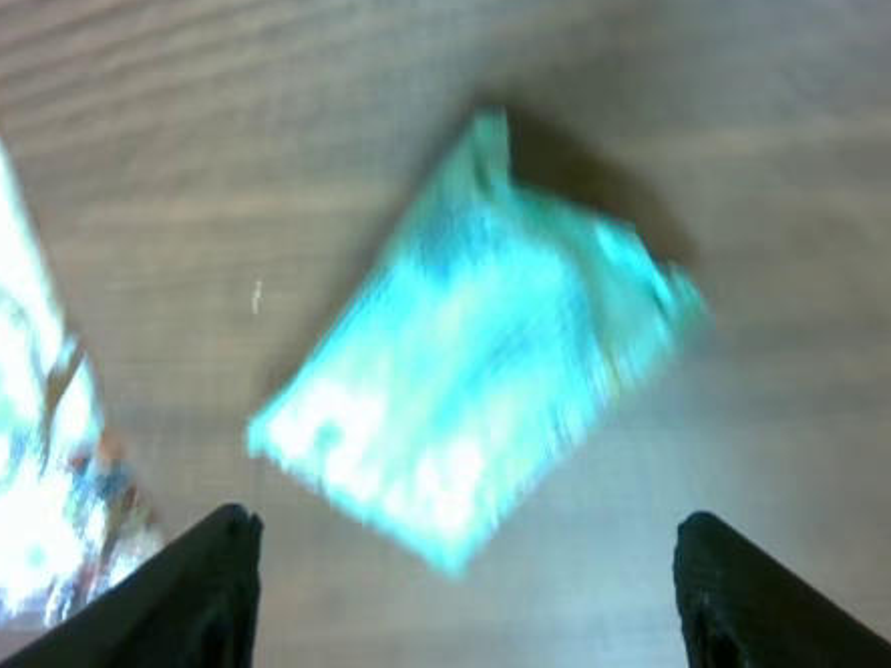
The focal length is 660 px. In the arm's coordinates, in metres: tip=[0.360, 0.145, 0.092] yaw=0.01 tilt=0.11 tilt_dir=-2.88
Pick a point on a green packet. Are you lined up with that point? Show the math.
Green packet: at (519, 314)
Where the gripper would land: (515, 326)
Offset right in the picture ≈ 0.000 m
Offset up in the picture ≈ 0.003 m
Picture right, in the arm's axes = (cos(yaw), sin(yaw)) = (cos(0.01), sin(0.01)) = (1.000, 0.010)
Picture up, in the arm's axes = (-sin(yaw), cos(yaw)) = (-0.010, 1.000)
Move = offset right × picture right + offset up × picture up = 0.000 × (1.000, 0.010) + 0.003 × (-0.010, 1.000) = (0.000, 0.003) m
New position = tip + move = (0.360, 0.145) + (0.000, 0.003) = (0.360, 0.148) m
Distance to move = √(0.000² + 0.003²) = 0.003 m
Lined up (within 0.02 m)? 0.003 < 0.02, so yes
